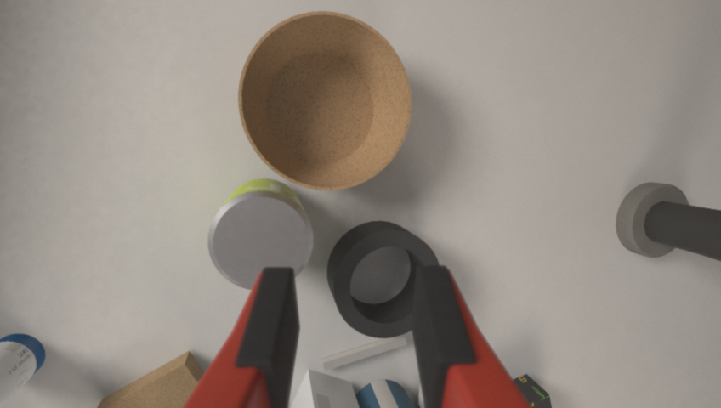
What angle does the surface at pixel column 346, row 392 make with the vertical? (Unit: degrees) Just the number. 0
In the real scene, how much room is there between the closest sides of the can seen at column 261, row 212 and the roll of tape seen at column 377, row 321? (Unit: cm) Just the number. 4
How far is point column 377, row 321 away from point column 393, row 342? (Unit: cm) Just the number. 6
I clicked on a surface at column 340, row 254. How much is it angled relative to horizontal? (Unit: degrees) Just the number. 89
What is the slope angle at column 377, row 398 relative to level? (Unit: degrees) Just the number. 90
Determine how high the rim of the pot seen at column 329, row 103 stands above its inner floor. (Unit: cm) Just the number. 5
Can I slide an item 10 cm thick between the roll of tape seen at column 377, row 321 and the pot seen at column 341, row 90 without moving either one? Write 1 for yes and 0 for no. 0
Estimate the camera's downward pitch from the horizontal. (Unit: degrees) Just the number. 75
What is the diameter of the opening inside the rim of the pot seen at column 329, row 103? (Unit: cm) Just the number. 14
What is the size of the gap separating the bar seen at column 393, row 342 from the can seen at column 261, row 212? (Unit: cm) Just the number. 13
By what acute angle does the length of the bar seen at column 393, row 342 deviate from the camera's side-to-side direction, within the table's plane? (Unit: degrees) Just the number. 12
